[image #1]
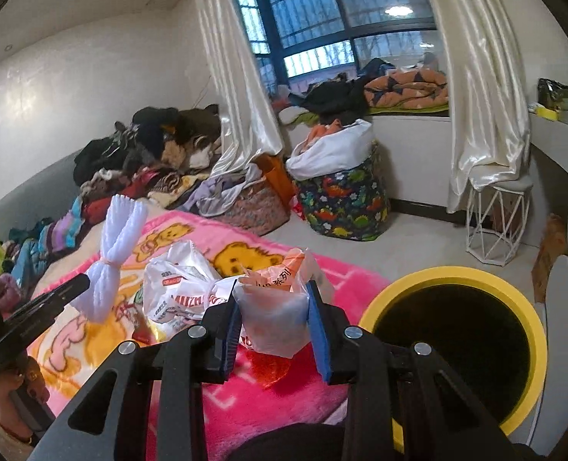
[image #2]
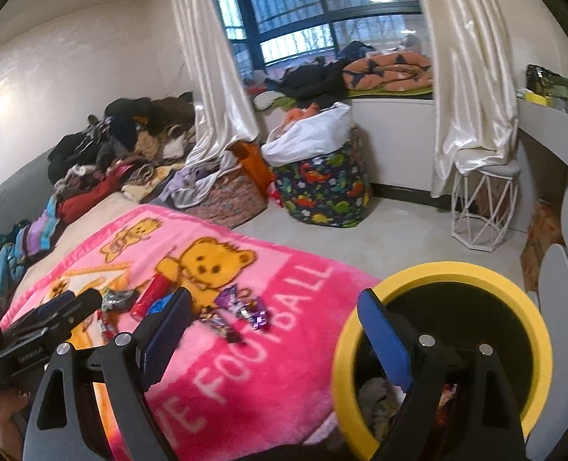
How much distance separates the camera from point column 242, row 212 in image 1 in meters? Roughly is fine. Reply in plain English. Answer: The range from the camera to point column 242, row 212 in image 1 is 1.4 metres.
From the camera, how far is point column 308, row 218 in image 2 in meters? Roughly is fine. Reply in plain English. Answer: The z-distance from the camera to point column 308, row 218 in image 2 is 1.3 metres.
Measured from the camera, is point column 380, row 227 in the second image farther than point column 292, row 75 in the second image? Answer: Nope
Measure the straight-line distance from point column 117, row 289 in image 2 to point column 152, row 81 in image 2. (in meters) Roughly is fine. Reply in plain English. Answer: As the crow flies, point column 117, row 289 in image 2 to point column 152, row 81 in image 2 is 2.6 metres.
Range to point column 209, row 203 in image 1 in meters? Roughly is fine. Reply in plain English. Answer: The distance from the camera to point column 209, row 203 in image 1 is 1.4 metres.
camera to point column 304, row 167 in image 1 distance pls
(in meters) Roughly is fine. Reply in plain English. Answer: From where the picture was taken, point column 304, row 167 in image 1 is about 1.1 metres away.
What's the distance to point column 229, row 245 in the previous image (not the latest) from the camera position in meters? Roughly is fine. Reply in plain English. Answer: The estimated depth of point column 229, row 245 in the previous image (not the latest) from the camera is 0.5 metres.
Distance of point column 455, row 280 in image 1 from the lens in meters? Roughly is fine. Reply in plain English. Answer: The z-distance from the camera to point column 455, row 280 in image 1 is 0.3 metres.
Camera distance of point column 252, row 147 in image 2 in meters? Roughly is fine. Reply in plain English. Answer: The photo places point column 252, row 147 in image 2 at a depth of 1.6 metres.
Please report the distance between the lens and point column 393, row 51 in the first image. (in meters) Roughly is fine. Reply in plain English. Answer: The z-distance from the camera to point column 393, row 51 in the first image is 1.4 metres.
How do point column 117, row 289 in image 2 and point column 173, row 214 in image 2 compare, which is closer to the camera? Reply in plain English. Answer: Point column 117, row 289 in image 2 and point column 173, row 214 in image 2 differ in depth, and the closer of them is point column 117, row 289 in image 2.
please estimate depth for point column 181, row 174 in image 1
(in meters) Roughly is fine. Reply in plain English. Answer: The distance from the camera to point column 181, row 174 in image 1 is 1.6 metres.
